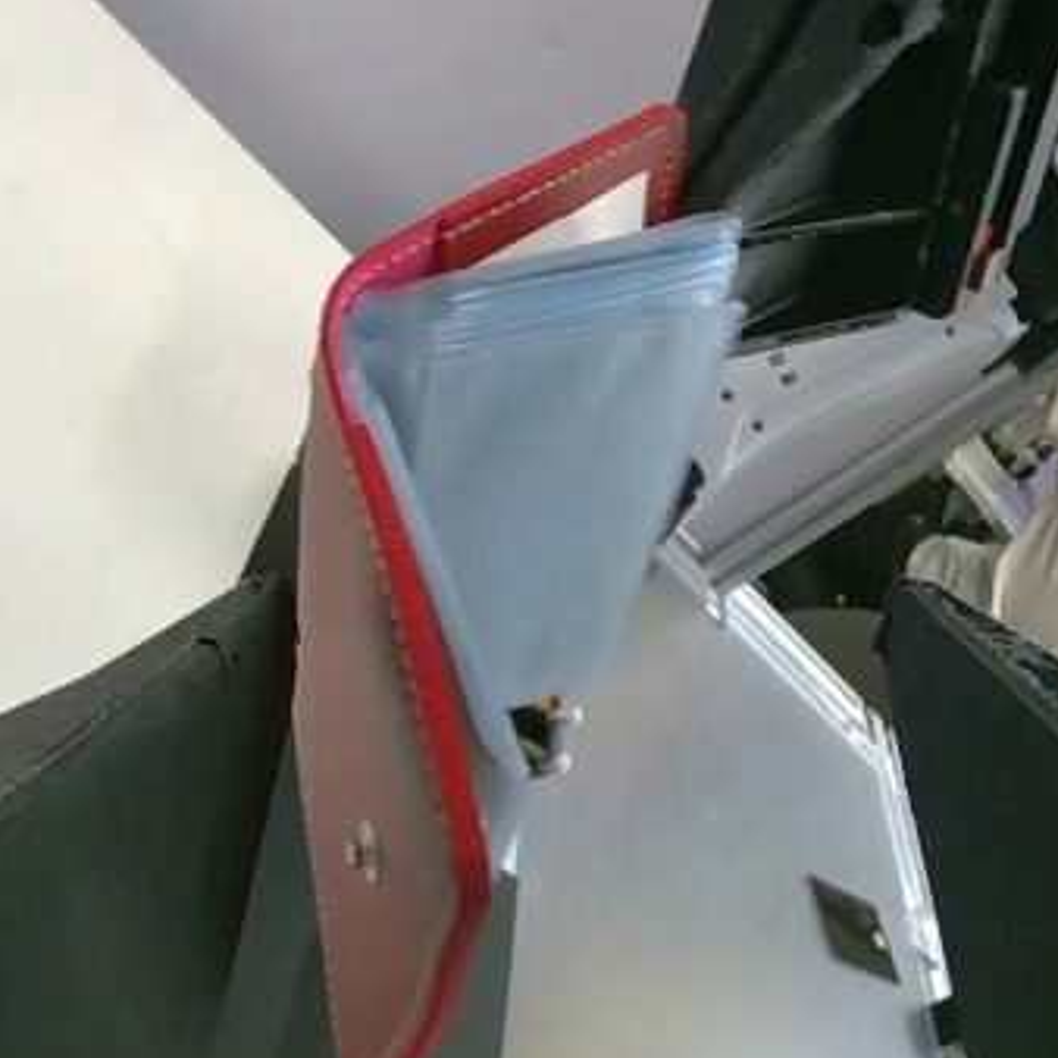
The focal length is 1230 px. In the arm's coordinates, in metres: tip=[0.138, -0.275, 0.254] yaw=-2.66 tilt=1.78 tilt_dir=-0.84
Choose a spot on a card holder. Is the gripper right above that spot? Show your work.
Card holder: pixel (380, 718)
Spot straight below the gripper: left of the image
Error right in the image ~ -0.014 m (as if seen from straight overhead; perspective puts the point's pixel right of the landing spot)
Error up in the image ~ -0.020 m
Image right, in the arm's axes = (cos(yaw), sin(yaw)) = (cos(-2.66), sin(-2.66)) = (-0.886, -0.463)
Image up, in the arm's axes = (-sin(yaw), cos(yaw)) = (0.463, -0.886)
Move = error right * image right + error up * image up = -0.014 * (-0.886, -0.463) + (-0.020) * (0.463, -0.886) = (0.003, 0.024) m
New position = tip + move = (0.138, -0.275) + (0.003, 0.024) = (0.141, -0.251) m
Length of the move = sqrt(0.003**2 + 0.024**2) = 0.024 m
Lined up (within 0.02 m)? 0.024 >= 0.02, so no
